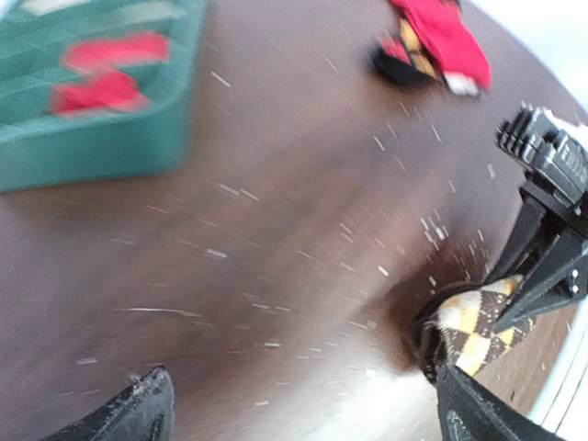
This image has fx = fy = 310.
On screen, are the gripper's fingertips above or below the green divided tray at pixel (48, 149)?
below
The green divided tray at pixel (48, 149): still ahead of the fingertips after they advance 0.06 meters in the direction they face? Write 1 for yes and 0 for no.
1
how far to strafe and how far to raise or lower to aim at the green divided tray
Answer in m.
0.170 to the left, 0.071 up
